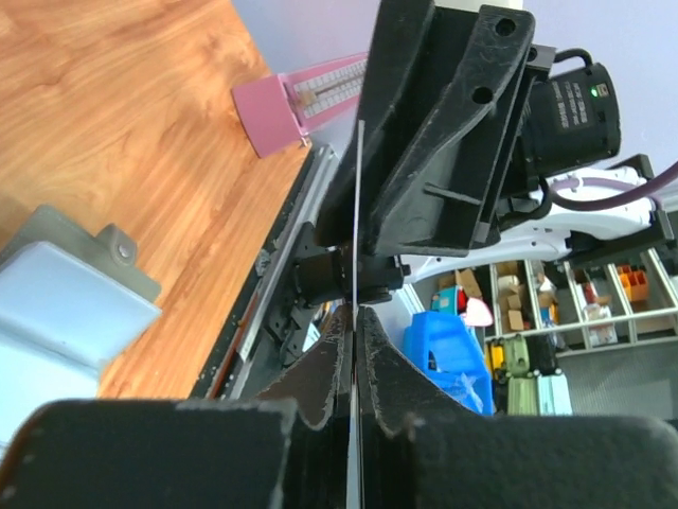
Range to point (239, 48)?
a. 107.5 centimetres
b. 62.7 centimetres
b
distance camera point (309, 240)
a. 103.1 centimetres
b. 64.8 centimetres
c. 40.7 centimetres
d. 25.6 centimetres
b
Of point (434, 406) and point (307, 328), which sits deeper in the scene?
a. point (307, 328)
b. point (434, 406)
a
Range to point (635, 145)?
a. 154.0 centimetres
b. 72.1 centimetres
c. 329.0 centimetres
b
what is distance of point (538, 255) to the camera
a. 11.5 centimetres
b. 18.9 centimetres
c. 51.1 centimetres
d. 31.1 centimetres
c
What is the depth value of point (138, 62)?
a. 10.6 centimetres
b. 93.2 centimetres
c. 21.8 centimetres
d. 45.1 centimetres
d
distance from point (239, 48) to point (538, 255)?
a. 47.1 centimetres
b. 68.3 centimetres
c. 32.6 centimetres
a
